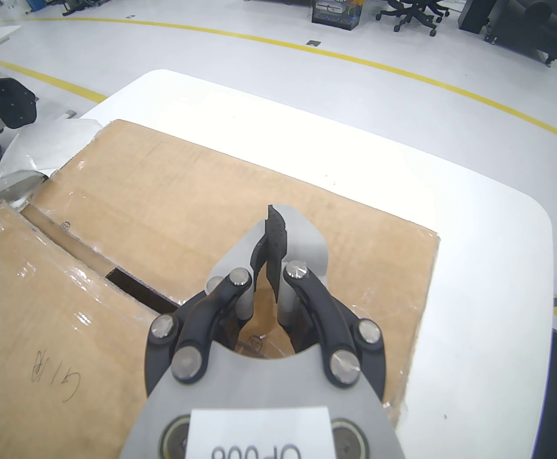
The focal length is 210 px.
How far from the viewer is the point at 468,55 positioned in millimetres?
1786

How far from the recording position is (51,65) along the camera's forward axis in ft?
6.85

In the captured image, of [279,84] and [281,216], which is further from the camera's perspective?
[279,84]

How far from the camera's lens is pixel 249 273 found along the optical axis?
0.09 m

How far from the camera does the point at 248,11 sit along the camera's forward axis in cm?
239.2

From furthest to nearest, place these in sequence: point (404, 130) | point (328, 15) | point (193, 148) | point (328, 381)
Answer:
point (328, 15)
point (404, 130)
point (193, 148)
point (328, 381)

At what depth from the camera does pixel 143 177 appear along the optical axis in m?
0.18

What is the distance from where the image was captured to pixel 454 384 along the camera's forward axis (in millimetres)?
218

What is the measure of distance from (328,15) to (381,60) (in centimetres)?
91.1

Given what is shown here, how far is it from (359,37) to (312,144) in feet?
8.03

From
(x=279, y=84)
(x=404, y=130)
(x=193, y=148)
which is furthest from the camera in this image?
(x=279, y=84)

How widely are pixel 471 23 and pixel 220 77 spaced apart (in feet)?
9.83

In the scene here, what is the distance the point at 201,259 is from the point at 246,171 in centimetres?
7.8

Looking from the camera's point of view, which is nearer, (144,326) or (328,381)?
(328,381)

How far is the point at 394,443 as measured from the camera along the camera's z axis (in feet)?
0.16

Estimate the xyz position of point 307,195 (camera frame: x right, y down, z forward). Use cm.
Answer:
(2.7, -2.0, 15.0)

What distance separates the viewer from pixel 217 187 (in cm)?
16.7

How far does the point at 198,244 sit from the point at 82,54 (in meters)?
3.43

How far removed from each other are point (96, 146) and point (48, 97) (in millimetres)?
2640

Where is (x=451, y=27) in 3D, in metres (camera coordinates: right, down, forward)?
(2.183, -2.342, 2.132)

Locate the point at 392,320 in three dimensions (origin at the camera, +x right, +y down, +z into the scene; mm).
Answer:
(67, 52, 109)

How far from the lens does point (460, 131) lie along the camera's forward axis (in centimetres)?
128.4

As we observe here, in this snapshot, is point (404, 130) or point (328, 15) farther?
point (328, 15)
